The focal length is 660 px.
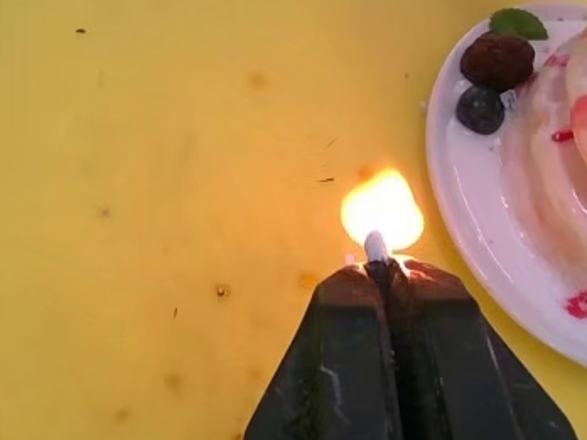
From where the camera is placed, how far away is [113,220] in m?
0.160

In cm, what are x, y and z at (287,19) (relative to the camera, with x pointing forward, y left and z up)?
(19.3, 0.2, 5.9)

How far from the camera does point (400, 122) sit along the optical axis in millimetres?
192

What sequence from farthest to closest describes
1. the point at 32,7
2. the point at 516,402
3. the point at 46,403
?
1. the point at 32,7
2. the point at 46,403
3. the point at 516,402

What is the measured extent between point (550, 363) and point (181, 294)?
0.336 ft

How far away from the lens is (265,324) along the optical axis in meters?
0.160

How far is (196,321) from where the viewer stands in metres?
0.156

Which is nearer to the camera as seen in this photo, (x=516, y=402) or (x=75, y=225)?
(x=516, y=402)

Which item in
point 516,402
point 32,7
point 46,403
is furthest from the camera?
point 32,7

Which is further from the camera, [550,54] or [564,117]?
[550,54]

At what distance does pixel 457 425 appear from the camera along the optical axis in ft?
0.205

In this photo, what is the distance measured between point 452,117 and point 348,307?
0.119 metres

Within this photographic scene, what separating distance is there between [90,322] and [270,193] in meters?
0.054

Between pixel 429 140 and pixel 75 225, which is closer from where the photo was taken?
pixel 75 225

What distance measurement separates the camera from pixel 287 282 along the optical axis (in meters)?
0.165

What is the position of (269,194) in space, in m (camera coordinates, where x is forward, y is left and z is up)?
(0.172, 0.006, 0.007)

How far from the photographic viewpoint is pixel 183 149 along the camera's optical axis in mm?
170

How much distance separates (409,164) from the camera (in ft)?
0.616

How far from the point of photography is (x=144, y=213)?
0.162 meters

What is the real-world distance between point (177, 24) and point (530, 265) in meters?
0.116

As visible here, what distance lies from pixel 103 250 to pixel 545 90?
119mm

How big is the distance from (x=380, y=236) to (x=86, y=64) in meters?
0.103

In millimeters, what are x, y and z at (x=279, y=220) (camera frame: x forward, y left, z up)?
(170, 4, 0)
